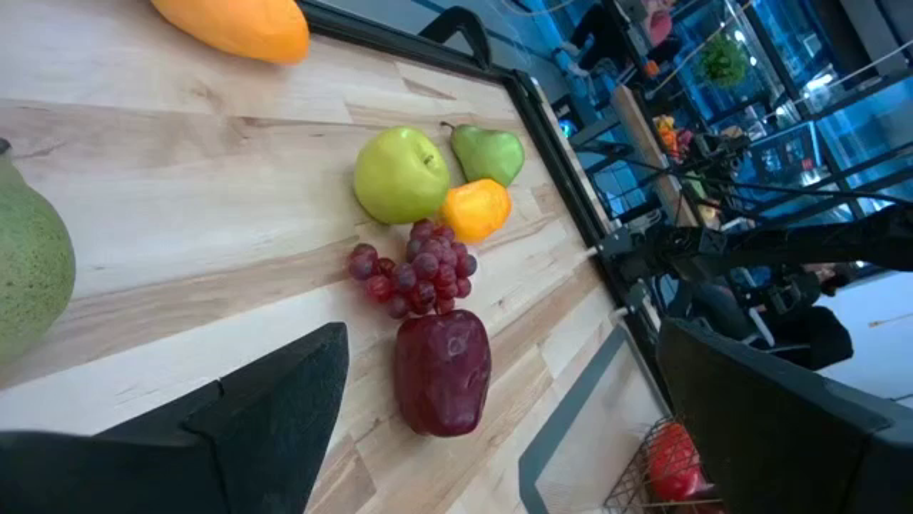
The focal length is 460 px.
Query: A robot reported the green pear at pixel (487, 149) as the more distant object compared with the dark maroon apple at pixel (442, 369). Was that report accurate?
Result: yes
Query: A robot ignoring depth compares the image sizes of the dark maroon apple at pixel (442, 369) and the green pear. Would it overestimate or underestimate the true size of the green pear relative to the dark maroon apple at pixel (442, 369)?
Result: underestimate
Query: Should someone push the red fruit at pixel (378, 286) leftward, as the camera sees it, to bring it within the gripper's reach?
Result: no
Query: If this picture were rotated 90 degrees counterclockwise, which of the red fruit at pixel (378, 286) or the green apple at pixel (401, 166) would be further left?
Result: the green apple
